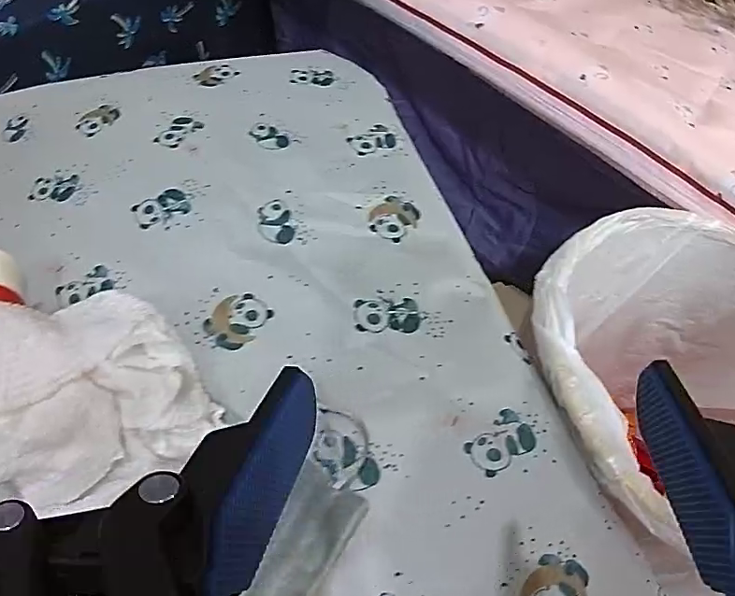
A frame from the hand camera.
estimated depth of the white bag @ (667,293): 40 cm
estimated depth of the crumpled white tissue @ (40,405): 20 cm
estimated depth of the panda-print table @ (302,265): 32 cm
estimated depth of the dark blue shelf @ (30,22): 51 cm
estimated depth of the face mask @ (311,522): 23 cm
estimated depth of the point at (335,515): 23 cm
